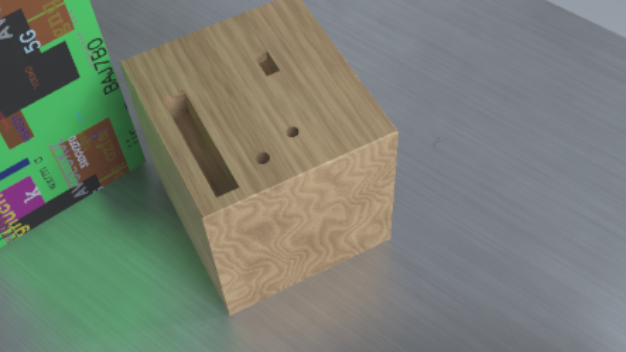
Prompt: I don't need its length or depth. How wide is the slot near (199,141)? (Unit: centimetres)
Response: 0.9 cm

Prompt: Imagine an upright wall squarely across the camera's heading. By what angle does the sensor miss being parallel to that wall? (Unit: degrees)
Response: 55 deg

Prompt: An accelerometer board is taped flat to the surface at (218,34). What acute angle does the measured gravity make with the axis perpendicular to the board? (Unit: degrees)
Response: 0 deg

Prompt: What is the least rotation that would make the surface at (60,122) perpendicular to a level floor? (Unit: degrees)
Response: 0 deg

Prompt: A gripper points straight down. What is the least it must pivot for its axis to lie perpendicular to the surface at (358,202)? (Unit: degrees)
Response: 90 deg

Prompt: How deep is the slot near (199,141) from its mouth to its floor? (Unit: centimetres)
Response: 1.3 cm

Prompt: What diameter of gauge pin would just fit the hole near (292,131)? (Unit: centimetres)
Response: 0.5 cm

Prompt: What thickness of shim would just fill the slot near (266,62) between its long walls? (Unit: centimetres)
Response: 0.6 cm

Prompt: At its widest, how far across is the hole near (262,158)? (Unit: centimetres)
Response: 0.5 cm

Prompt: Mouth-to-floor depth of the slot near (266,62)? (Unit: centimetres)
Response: 0.5 cm

